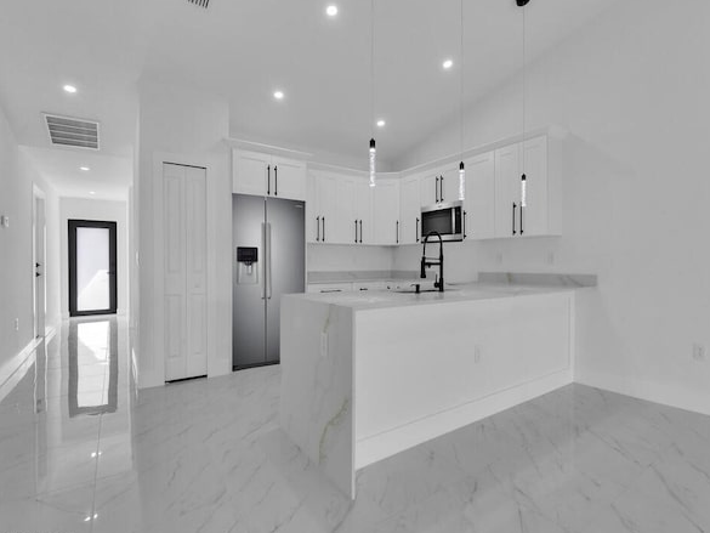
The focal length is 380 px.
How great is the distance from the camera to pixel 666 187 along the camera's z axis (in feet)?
10.2

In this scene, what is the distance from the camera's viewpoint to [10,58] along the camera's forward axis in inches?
128

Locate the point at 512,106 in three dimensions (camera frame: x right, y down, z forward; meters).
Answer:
(1.77, -1.79, 4.21)

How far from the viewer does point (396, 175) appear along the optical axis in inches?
211

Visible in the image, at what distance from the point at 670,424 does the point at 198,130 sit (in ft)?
15.7

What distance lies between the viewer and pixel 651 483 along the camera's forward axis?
1.94 meters

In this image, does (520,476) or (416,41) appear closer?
(520,476)

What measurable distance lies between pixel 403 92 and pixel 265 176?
187 centimetres

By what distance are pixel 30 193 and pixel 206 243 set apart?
3664 millimetres

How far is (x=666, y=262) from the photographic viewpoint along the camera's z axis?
3105mm

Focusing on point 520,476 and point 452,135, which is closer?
point 520,476

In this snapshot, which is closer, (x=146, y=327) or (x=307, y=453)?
(x=307, y=453)

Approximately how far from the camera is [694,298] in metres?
2.96

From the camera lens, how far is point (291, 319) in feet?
8.27

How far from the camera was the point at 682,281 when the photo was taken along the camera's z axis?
3.02 meters

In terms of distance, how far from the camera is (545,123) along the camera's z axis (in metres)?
3.92

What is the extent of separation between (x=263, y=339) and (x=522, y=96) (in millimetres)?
3876

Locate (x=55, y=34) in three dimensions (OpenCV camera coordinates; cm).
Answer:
(-227, -176, 298)

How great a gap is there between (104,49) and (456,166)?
3.58 m

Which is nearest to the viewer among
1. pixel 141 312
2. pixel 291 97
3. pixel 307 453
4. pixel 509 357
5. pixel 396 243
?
pixel 307 453

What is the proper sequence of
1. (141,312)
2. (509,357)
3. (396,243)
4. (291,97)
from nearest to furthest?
(509,357) → (141,312) → (291,97) → (396,243)

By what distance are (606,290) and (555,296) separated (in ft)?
1.64

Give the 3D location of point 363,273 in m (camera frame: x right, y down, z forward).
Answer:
(0.13, 0.11, 5.70)
